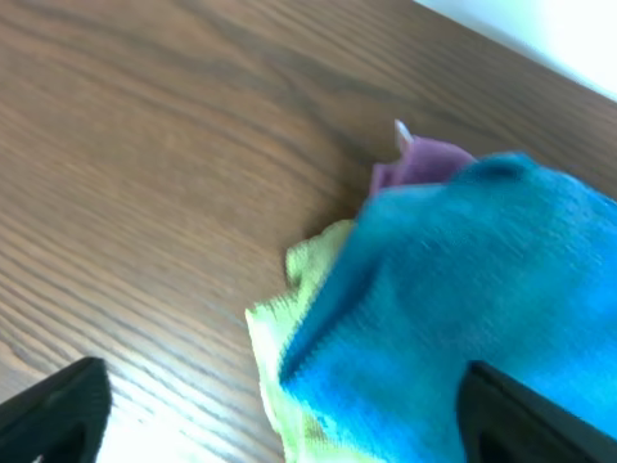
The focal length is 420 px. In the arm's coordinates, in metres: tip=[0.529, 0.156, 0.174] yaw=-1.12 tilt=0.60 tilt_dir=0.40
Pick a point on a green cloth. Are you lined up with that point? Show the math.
Green cloth: pixel (274, 317)
Going straight down, the gripper lands at: (268, 332)
Offset right in the image ~ 0.003 m
Offset up in the image ~ 0.009 m
Image right, in the arm's axes = (cos(yaw), sin(yaw)) = (cos(-1.12), sin(-1.12)) = (0.436, -0.900)
Image up, in the arm's axes = (-sin(yaw), cos(yaw)) = (0.900, 0.436)
Move = offset right * image right + offset up * image up = 0.003 * (0.436, -0.900) + 0.009 * (0.900, 0.436) = (0.009, 0.001) m
Goal = tip + move = (0.529, 0.156) + (0.009, 0.001) = (0.538, 0.157) m
Length of the move = sqrt(0.009**2 + 0.001**2) = 0.009 m
Lined up (within 0.02 m)? 0.009 < 0.02, so yes
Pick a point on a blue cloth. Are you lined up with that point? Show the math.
Blue cloth: pixel (500, 269)
Going straight down, the gripper lands at: (268, 332)
Offset right in the image ~ 0.088 m
Offset up in the image ~ 0.030 m
Image right, in the arm's axes = (cos(yaw), sin(yaw)) = (cos(-1.12), sin(-1.12)) = (0.436, -0.900)
Image up, in the arm's axes = (-sin(yaw), cos(yaw)) = (0.900, 0.436)
Move = offset right * image right + offset up * image up = 0.088 * (0.436, -0.900) + 0.030 * (0.900, 0.436) = (0.065, -0.066) m
Goal = tip + move = (0.529, 0.156) + (0.065, -0.066) = (0.594, 0.090) m
Length of the move = sqrt(0.065**2 + (-0.066)**2) = 0.093 m
Lined up (within 0.02 m)? 0.093 >= 0.02, so no
